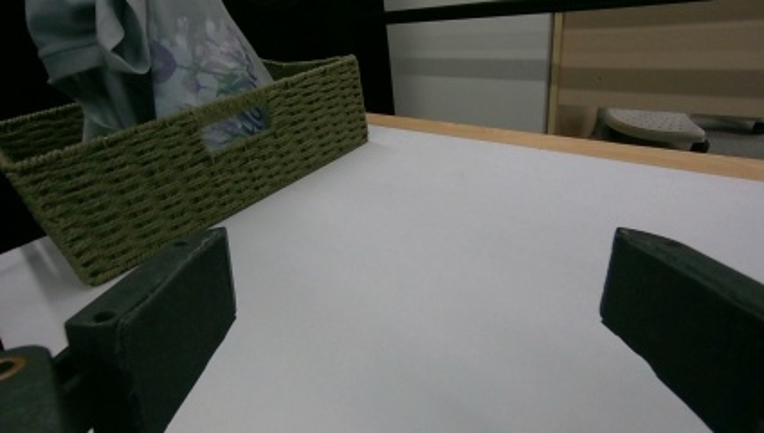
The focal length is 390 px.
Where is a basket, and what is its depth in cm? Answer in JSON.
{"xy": [125, 190], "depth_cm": 35.3}
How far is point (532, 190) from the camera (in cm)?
38.6
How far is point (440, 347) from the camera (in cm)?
24.2
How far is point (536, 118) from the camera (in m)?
1.539
